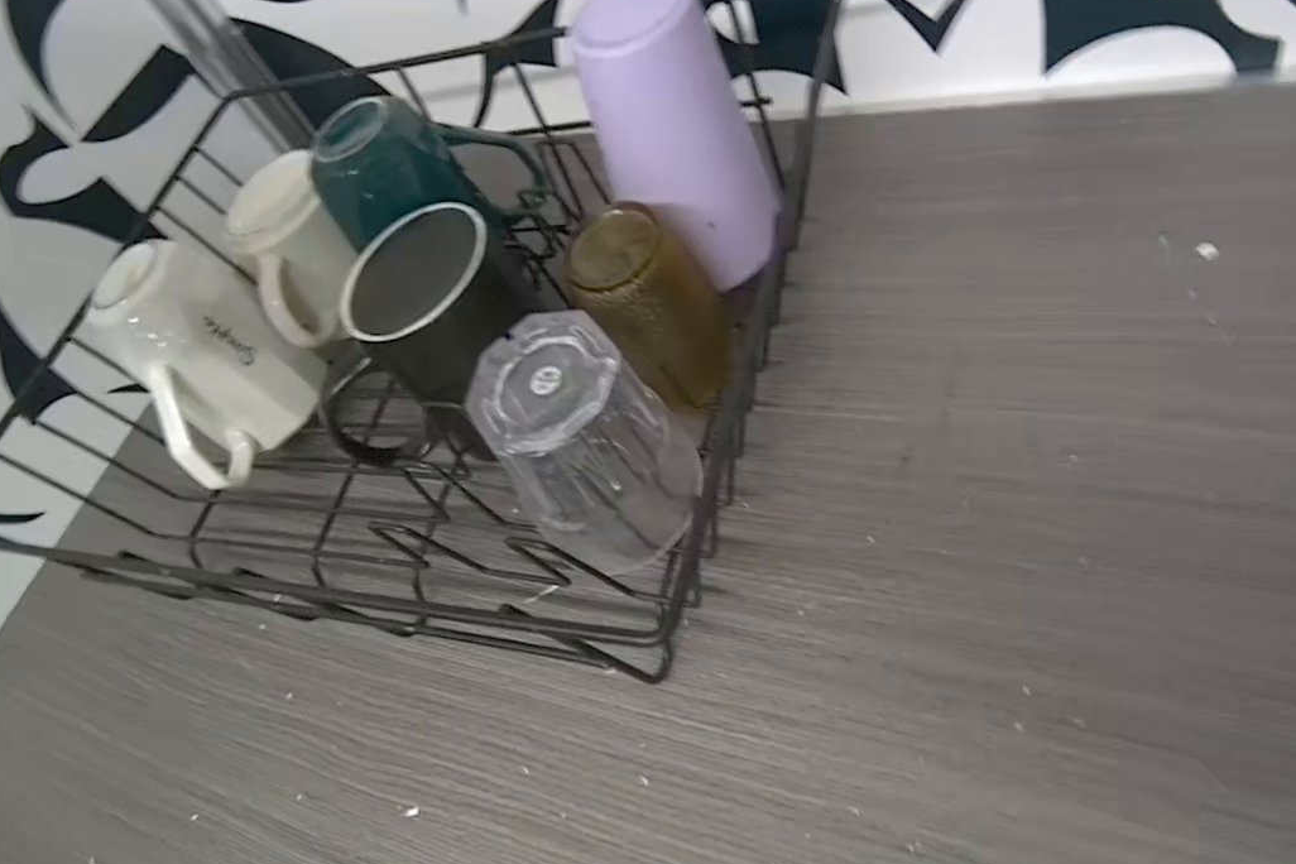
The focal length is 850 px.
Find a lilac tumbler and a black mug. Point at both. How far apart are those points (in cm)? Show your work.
Lilac tumbler: at (682, 158), depth ~ 40.3 cm
Black mug: at (430, 294), depth ~ 38.2 cm
Difference across the image ~ 13.1 cm
Depth difference = 40.3 - 38.2 = 2.1 cm
Distance = sqrt(difference across the image**2 + depth difference**2) = sqrt(13.1**2 + 2.1**2) = 13.3 cm
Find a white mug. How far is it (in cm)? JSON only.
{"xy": [177, 326], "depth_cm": 46.5}
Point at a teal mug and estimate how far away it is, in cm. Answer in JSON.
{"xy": [379, 158], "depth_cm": 43.9}
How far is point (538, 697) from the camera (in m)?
0.41
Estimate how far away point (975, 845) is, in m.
0.31
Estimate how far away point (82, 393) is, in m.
0.65
